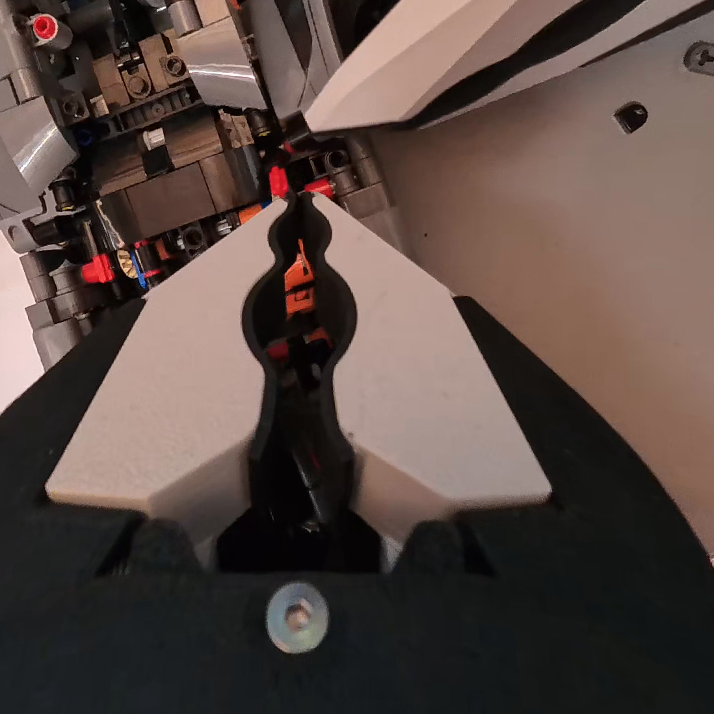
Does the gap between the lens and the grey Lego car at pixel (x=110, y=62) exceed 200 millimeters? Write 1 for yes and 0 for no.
0

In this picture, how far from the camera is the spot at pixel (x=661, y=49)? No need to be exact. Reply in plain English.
It's roughly 164 millimeters from the lens.

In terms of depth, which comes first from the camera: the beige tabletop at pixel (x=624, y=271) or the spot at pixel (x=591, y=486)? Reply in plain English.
Should be the spot at pixel (x=591, y=486).

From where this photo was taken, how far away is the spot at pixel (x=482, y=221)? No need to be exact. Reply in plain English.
It's roughly 185 millimeters from the lens.

